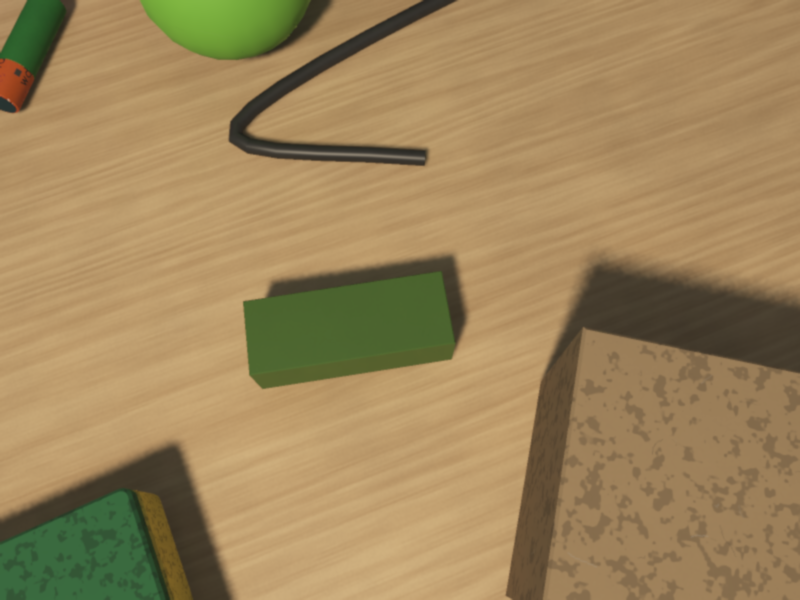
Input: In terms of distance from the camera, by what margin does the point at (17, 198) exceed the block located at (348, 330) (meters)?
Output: Approx. 0.042 m.
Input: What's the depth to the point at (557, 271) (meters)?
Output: Approx. 0.256 m.
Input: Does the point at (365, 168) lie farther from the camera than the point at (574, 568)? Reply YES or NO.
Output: YES.
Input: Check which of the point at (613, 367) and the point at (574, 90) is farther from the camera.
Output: The point at (574, 90).
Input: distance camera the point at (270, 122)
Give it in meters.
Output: Approx. 0.279 m.
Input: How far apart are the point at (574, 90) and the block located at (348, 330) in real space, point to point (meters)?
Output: Approx. 0.138 m.
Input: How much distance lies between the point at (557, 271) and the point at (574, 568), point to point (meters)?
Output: Approx. 0.120 m.
